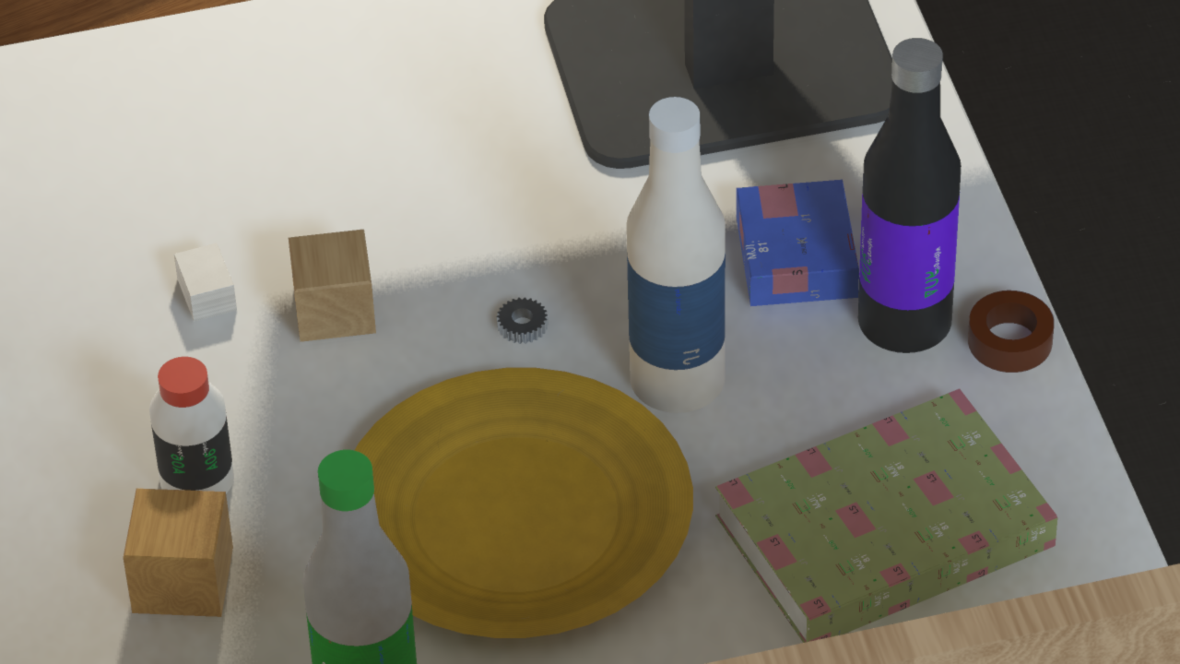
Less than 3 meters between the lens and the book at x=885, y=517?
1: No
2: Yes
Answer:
2
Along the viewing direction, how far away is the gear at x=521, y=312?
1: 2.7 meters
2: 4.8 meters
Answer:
1
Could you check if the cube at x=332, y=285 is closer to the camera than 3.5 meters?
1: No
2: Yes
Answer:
2
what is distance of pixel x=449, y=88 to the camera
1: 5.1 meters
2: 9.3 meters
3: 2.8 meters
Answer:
3
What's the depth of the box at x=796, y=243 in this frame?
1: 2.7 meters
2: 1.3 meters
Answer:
1
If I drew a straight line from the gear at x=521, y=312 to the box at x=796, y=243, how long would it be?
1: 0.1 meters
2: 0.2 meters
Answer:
2
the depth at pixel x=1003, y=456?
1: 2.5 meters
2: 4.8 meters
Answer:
1
